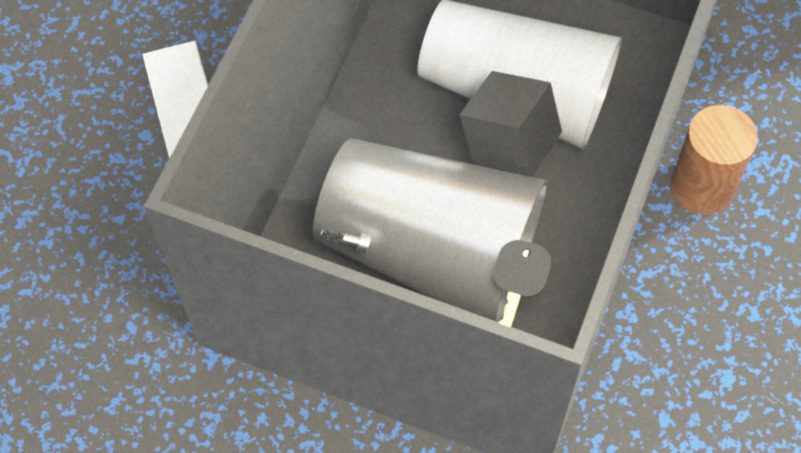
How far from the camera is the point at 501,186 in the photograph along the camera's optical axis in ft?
2.327

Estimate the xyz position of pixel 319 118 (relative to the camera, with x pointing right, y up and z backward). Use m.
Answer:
(-0.047, 0.063, -0.817)

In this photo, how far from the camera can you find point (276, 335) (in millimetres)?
692

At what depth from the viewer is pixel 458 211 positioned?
2.302ft

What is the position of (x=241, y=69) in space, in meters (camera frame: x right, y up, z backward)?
(-0.075, 0.074, -0.653)

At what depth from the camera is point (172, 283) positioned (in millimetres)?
775

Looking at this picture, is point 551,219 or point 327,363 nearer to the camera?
point 327,363

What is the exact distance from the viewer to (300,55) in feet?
2.426

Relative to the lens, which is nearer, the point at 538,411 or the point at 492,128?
the point at 538,411

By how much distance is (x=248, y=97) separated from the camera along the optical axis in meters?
0.679

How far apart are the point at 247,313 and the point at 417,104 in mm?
200

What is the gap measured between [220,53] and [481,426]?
0.292 metres

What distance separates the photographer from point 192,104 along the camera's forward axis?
30.95 inches

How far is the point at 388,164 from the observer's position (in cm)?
72.1

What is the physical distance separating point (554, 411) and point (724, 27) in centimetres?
32.0

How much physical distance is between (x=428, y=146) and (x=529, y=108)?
105 mm

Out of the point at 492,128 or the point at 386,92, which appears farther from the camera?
the point at 386,92
